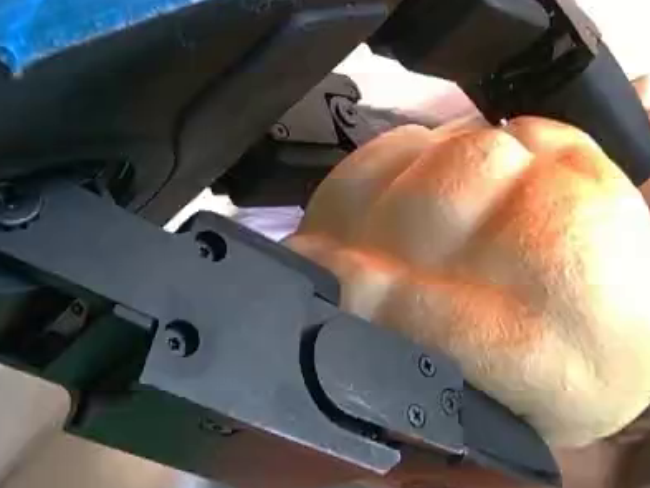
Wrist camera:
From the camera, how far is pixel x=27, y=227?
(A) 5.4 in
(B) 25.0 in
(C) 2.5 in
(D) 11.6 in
C
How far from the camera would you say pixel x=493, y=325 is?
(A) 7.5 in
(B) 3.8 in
B
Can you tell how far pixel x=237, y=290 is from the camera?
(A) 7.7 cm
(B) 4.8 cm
A
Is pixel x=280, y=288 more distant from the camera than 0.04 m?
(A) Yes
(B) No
A
